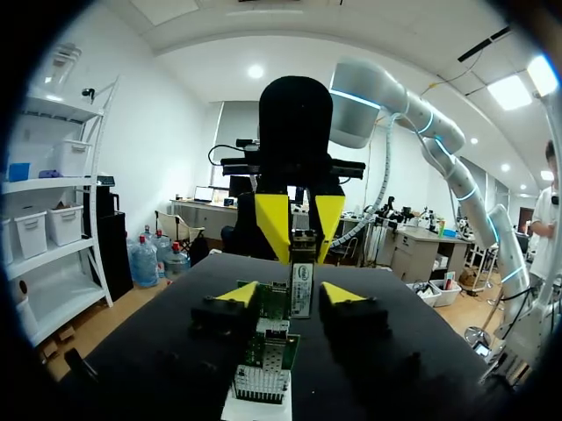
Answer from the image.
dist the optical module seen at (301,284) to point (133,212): 2344 millimeters
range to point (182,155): 2455 millimeters
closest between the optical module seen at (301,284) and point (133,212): The optical module seen at (301,284)
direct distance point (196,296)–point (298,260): 372 millimeters
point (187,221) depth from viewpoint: 2902 millimeters
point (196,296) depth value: 356 millimeters
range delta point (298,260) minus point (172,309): -182 millimeters
